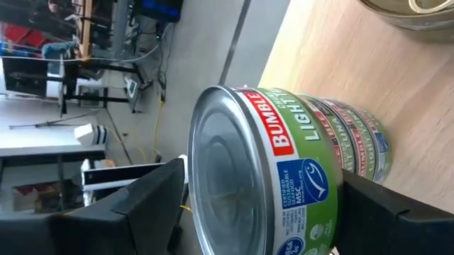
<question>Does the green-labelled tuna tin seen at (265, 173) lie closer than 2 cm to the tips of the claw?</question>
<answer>No.</answer>
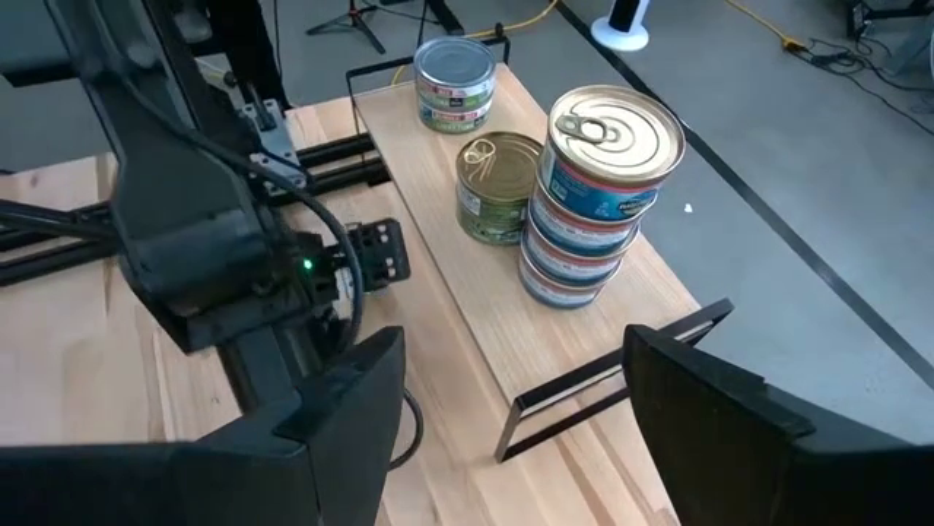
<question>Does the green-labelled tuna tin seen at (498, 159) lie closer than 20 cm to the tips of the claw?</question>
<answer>No.</answer>
